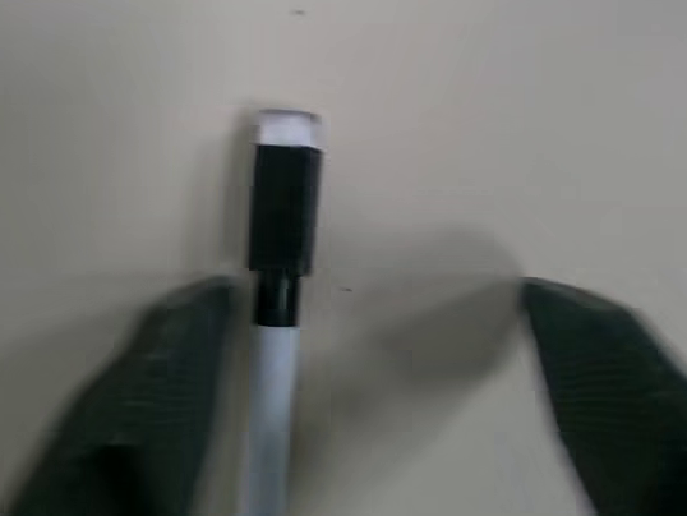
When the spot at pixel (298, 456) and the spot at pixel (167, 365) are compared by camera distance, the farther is the spot at pixel (298, 456).
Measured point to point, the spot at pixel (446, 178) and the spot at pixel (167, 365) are 6.4 centimeters apart.
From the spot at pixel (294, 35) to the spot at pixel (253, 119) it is 1.9 centimeters.
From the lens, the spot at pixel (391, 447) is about 10.2 centimeters away.
